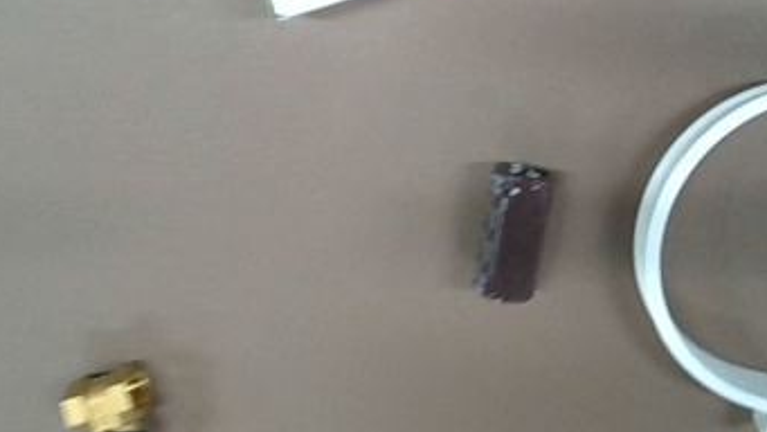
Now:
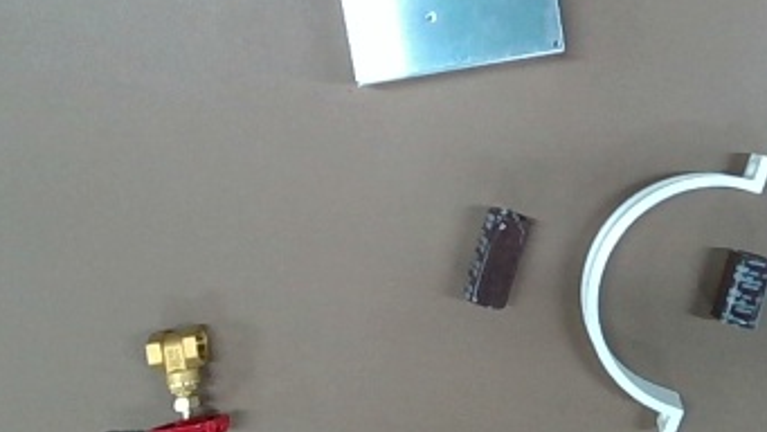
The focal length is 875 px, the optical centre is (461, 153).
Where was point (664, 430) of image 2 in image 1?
out of view
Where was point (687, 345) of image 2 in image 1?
out of view
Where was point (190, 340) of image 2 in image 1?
[120, 388]
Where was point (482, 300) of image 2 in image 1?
[500, 292]
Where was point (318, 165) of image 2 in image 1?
[252, 134]
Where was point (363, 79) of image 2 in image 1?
[287, 8]
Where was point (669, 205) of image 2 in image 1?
[748, 130]
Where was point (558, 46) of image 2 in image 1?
out of view
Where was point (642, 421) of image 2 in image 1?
[732, 421]
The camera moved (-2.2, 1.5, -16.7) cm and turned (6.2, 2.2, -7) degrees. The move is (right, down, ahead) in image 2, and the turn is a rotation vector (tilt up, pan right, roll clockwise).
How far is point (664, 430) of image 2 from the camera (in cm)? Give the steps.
Same point in image 1: out of view, so can't triangulate
Estimated depth ≈ 58.1 cm
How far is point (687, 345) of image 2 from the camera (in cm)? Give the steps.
Same point in image 1: out of view, so can't triangulate
Estimated depth ≈ 60.0 cm
